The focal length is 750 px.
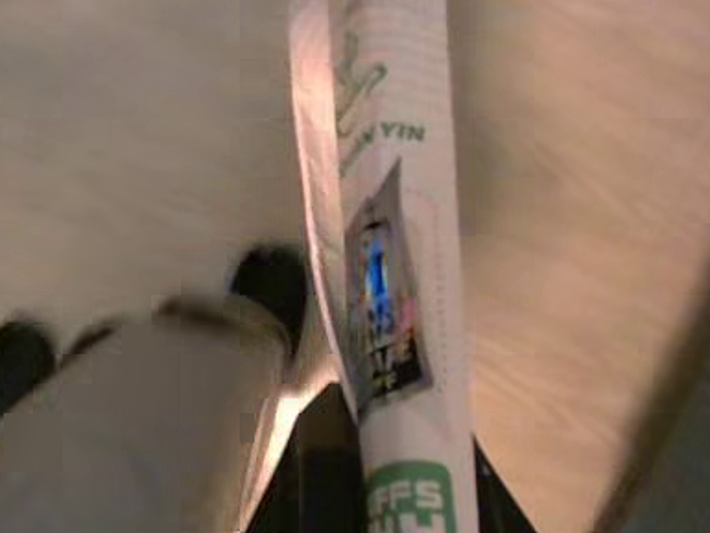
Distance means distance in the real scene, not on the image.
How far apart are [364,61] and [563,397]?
57.9cm

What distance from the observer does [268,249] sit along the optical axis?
0.608 metres

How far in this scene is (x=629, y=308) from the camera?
62.3 cm

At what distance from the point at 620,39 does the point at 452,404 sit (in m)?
0.615

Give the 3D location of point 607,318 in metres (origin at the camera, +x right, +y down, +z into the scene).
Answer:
(0.204, 0.043, 0.623)

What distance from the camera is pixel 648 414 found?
0.619m

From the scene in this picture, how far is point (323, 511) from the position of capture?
0.235ft

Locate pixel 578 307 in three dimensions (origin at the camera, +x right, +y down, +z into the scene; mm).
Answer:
(180, 34, 622)

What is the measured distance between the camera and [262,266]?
1.952 feet

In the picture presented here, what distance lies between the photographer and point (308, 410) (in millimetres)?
85

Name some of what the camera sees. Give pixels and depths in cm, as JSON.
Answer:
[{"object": "printed white wrapper", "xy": [382, 249], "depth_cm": 7.4}]

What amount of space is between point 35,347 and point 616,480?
484 millimetres

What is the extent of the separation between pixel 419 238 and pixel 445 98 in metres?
0.017

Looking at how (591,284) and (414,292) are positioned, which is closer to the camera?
(414,292)

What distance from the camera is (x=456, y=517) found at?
66 millimetres

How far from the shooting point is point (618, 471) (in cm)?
61.8

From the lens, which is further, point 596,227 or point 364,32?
point 596,227
